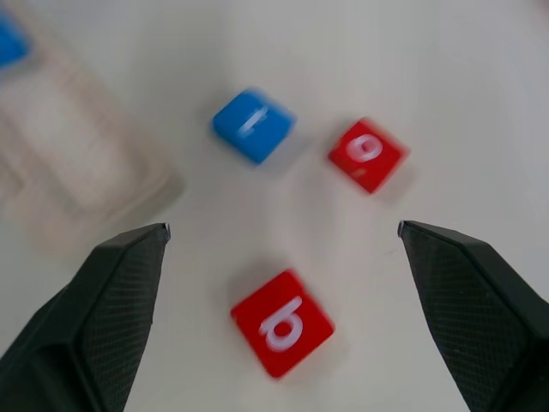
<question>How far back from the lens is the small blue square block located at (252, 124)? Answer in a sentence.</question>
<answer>It's 17.2cm away.</answer>
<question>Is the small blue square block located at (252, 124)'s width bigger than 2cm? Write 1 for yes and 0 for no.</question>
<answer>1</answer>
